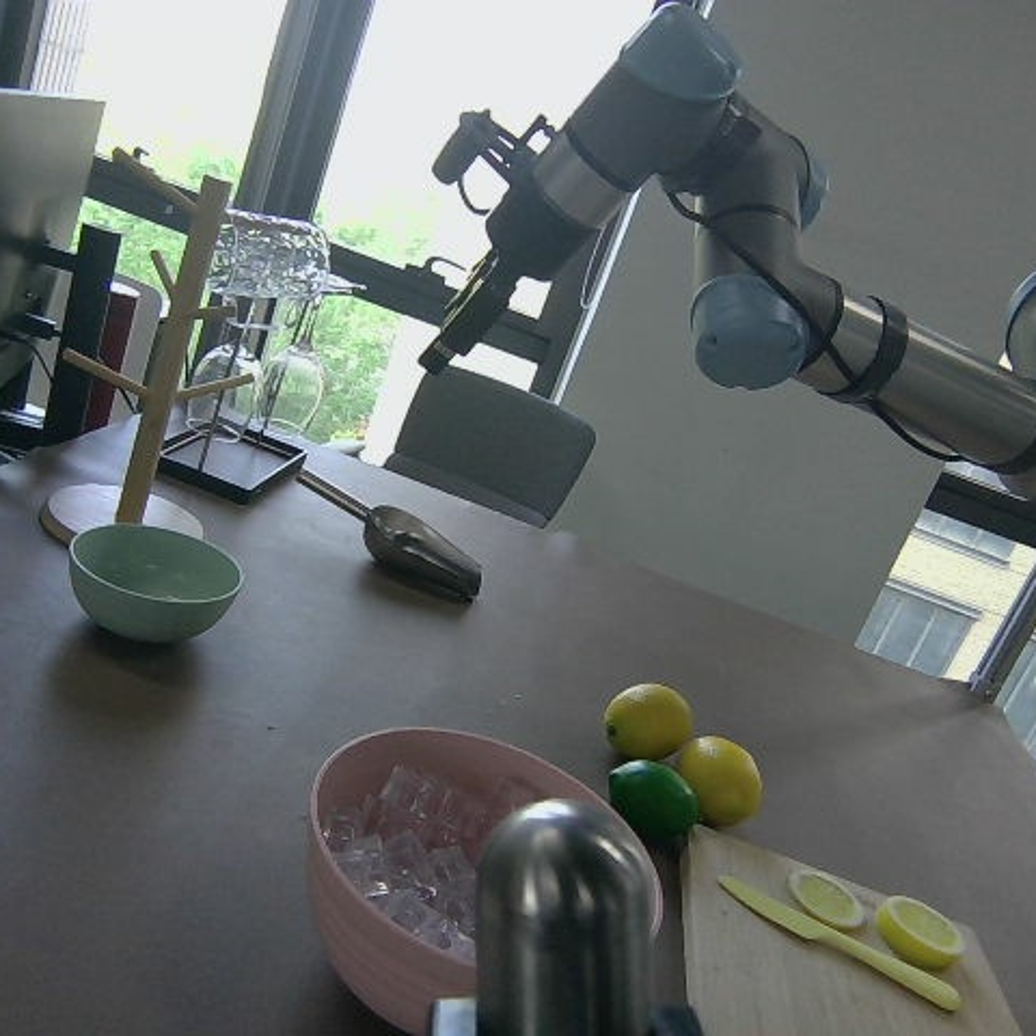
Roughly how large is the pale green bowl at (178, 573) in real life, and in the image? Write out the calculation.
True size ≈ 13.0 cm
Edges: (72, 583), (240, 583)
Size in the image = 240 - 72 = 168 px
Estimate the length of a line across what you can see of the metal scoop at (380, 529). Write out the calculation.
True size ≈ 23.4 cm
Edges: (298, 480), (477, 588)
Size in the image = sqrt((477 - 298)^2 + (588 - 480)^2) = 209 px
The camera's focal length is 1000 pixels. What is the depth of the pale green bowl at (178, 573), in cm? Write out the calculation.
Depth = focal length * true size / size in the image = 1000 * 13.0 / 168 = 77.4 cm
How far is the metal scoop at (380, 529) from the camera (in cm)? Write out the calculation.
Depth = focal length * true size / size in the image = 1000 * 23.4 / 209 = 112.0 cm
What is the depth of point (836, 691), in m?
1.212
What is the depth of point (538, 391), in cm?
277.4
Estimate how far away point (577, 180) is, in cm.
74.9
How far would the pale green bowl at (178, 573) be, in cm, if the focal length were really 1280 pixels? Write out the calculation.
Depth = focal length * true size / size in the image = 1280 * 13.0 / 168 = 99.0 cm
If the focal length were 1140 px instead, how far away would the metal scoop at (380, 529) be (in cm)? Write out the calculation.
Depth = focal length * true size / size in the image = 1140 * 23.4 / 209 = 127.6 cm
